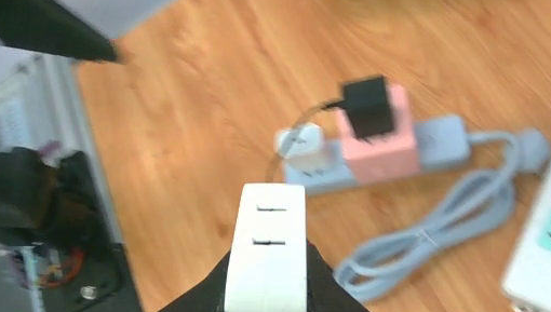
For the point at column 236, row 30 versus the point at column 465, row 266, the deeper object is the point at column 236, row 30.
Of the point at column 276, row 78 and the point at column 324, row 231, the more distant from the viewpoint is the point at column 276, row 78.
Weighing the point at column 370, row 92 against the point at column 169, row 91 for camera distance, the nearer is the point at column 370, row 92.
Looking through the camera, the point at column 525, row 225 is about 388 mm away.
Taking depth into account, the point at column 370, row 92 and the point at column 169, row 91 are 333 mm apart.
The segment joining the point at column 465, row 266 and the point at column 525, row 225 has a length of 63 mm.
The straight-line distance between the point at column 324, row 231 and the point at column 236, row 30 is 293 mm.
